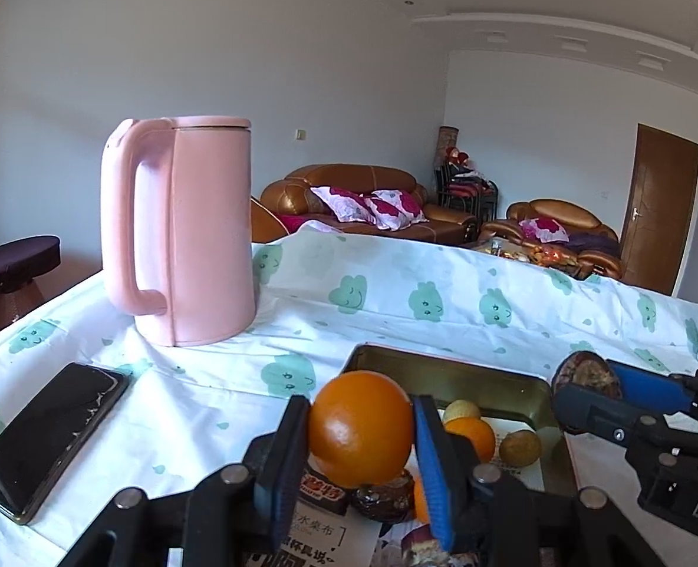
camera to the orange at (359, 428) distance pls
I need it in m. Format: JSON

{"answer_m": 0.099}

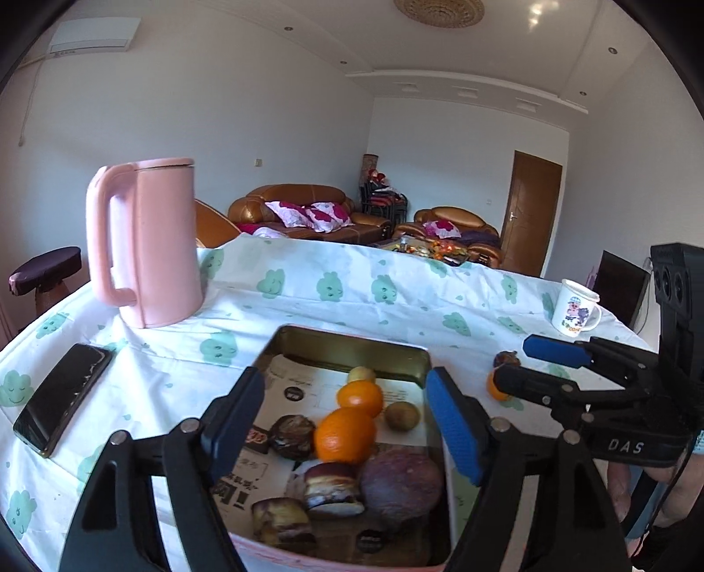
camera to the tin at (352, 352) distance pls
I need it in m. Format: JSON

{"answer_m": 0.264}

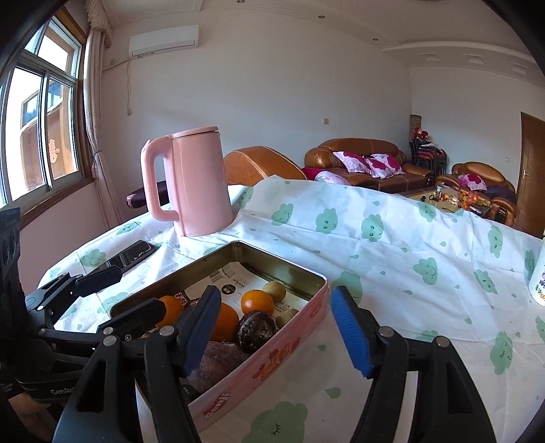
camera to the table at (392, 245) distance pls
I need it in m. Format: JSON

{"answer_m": 0.326}

